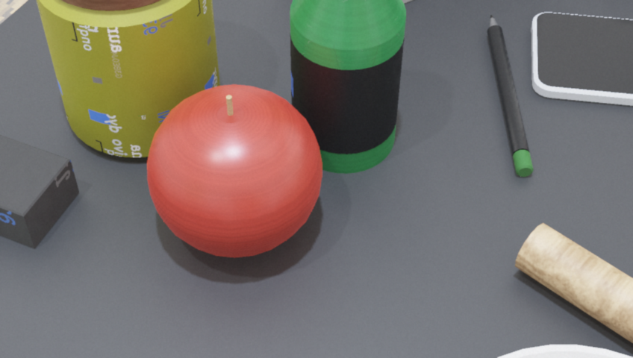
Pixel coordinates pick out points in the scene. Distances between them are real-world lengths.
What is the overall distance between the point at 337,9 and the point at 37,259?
0.615ft

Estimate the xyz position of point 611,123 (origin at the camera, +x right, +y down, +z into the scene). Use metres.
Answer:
(0.162, -0.030, 0.539)

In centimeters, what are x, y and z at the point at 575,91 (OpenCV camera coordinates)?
(14.4, -4.9, 54.5)

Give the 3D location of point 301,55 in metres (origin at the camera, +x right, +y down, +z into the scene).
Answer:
(-0.007, -0.059, 0.467)

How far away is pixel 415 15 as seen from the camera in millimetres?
600

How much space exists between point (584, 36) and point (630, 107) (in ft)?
0.178

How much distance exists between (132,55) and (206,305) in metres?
0.122

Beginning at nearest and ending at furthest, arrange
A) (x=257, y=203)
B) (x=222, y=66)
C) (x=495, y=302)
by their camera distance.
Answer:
(x=257, y=203), (x=495, y=302), (x=222, y=66)

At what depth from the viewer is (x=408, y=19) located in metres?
0.597

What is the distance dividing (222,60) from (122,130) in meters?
0.096

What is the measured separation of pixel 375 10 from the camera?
17.64 inches

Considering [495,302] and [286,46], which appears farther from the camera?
[286,46]

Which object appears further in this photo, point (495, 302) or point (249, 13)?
point (249, 13)

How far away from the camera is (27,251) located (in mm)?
479

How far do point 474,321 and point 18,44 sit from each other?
0.314 meters

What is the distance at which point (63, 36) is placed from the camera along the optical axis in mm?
462

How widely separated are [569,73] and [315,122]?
0.159m

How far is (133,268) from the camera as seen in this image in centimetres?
47.3

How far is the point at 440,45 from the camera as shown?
581mm

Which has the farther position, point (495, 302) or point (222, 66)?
point (222, 66)

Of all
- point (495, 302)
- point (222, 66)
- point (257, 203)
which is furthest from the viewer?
point (222, 66)

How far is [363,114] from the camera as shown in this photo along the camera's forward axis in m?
0.483

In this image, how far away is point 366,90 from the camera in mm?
471
